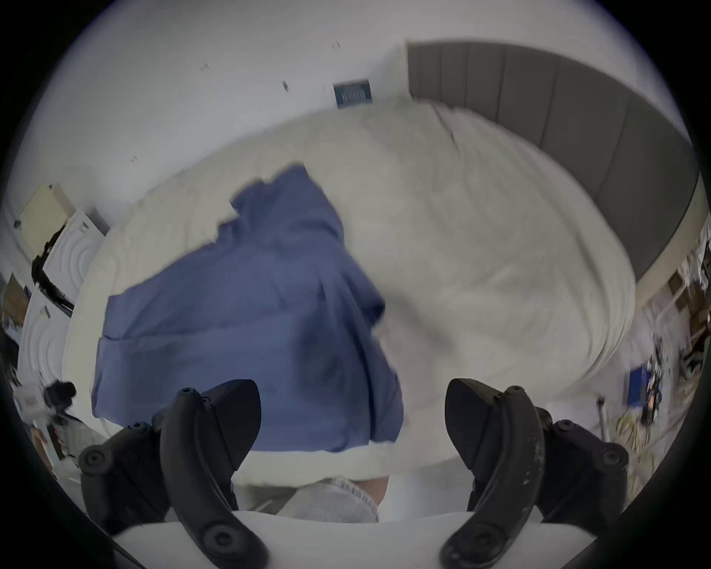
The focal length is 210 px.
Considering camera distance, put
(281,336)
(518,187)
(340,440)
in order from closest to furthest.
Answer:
(340,440), (281,336), (518,187)

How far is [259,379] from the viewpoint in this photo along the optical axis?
0.642 feet

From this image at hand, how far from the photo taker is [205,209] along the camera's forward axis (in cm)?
39.5

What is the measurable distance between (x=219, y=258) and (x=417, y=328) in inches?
11.96

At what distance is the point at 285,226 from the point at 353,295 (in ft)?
0.495

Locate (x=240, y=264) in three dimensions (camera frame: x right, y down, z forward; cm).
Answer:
(-16.3, -2.9, 26.8)

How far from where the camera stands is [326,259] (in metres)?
0.239

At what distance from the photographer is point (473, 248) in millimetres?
244

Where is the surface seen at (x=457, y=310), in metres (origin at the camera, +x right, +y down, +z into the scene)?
(0.109, 0.027, 0.207)

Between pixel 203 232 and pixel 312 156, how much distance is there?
11.38 inches

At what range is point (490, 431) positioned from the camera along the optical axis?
5.7 centimetres

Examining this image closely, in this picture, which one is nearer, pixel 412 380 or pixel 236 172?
pixel 412 380

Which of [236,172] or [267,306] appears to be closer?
[267,306]

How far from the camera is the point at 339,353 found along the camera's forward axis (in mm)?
192

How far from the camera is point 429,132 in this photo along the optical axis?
0.421m

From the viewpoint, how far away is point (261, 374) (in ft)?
0.648

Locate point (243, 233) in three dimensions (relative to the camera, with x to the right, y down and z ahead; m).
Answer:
(-0.183, -0.084, 0.305)

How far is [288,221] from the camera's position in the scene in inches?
11.21

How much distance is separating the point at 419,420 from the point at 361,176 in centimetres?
37.0

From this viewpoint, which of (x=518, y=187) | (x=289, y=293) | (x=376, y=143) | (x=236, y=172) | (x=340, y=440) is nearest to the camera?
(x=340, y=440)

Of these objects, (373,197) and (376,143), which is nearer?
(373,197)

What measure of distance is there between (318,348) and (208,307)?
0.181m

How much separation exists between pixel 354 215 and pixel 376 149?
219 mm
